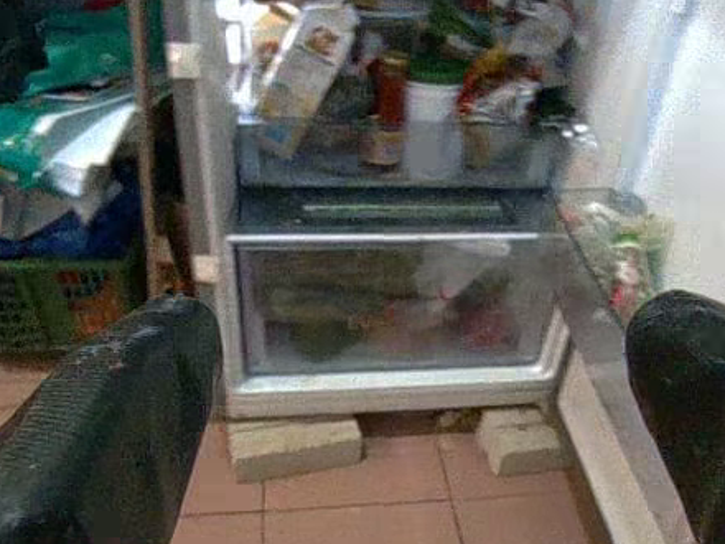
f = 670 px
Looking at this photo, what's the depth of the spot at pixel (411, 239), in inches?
33.9 inches
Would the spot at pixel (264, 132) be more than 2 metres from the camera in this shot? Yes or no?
no
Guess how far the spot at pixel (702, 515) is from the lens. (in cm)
7.9 centimetres
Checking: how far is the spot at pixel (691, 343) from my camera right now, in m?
0.085 metres
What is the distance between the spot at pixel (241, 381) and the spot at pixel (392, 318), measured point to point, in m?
0.233 metres
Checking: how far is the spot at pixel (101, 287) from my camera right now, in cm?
102.3 centimetres
